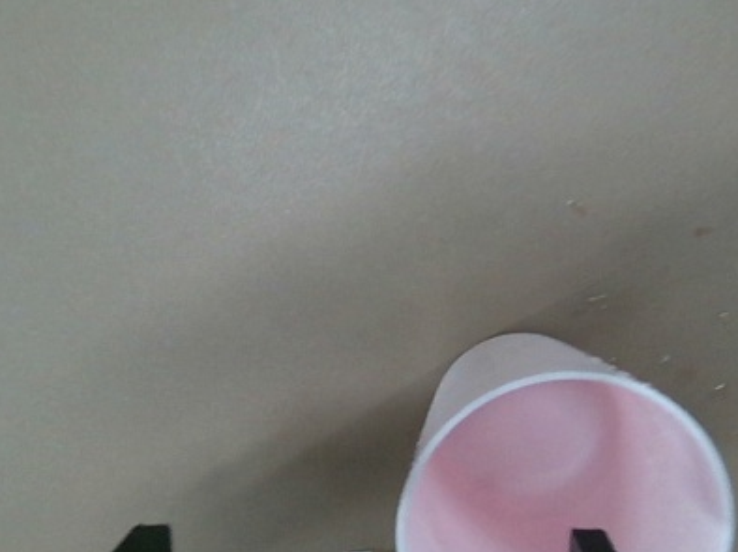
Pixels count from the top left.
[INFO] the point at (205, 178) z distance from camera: 235 mm
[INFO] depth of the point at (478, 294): 235 mm
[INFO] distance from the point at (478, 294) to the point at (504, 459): 55 mm
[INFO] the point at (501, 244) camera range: 233 mm
